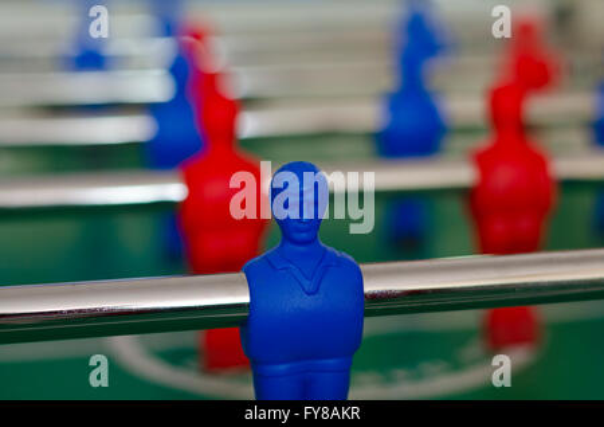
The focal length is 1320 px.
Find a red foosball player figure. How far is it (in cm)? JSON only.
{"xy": [215, 212], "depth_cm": 42.5}
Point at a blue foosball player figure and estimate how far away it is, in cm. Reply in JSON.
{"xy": [302, 298], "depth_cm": 34.4}
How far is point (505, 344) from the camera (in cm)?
60.8
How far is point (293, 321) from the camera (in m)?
0.344
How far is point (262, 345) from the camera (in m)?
0.347
